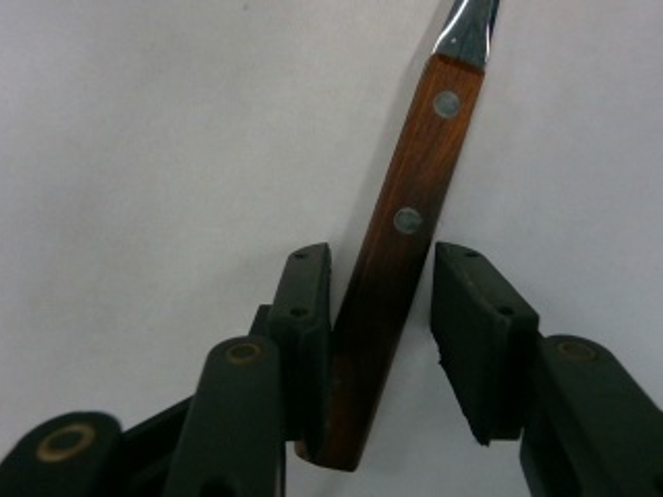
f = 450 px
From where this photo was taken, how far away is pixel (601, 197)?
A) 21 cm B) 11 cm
B) 11 cm
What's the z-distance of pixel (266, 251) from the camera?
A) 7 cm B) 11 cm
B) 11 cm
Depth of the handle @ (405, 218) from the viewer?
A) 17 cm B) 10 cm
B) 10 cm
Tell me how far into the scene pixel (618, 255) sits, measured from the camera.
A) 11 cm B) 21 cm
A) 11 cm
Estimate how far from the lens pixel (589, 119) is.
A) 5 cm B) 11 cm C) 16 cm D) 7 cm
B) 11 cm
